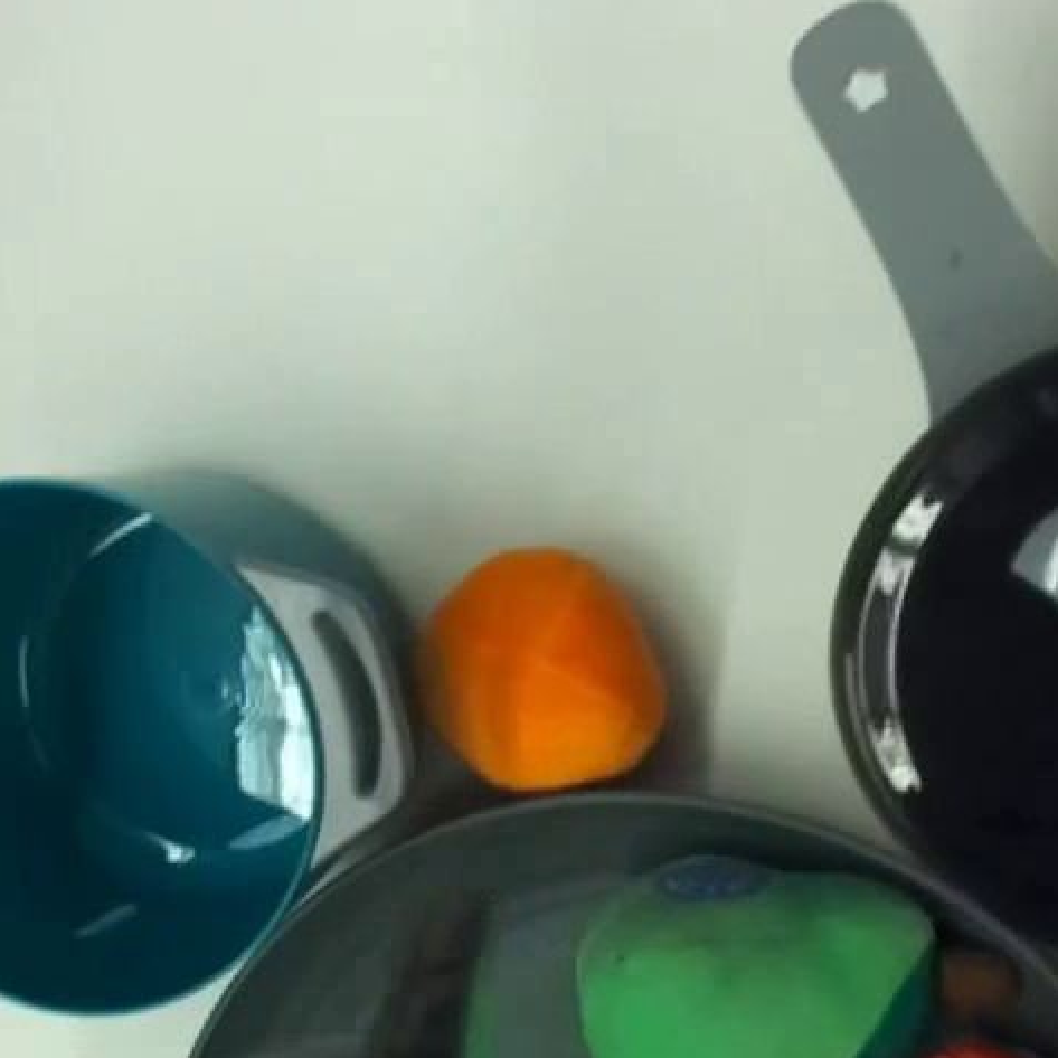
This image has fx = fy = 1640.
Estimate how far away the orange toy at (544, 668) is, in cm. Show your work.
Real span ~ 5.4 cm
Edges: (544, 549), (544, 792)
Span in the image = 792 - 549 = 243 px
Distance from the camera = focal length * real span / span in the image = 1640 * 5.4 / 243 = 36.4 cm
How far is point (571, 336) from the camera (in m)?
0.382
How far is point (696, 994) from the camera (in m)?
0.342
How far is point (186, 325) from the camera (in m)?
0.398
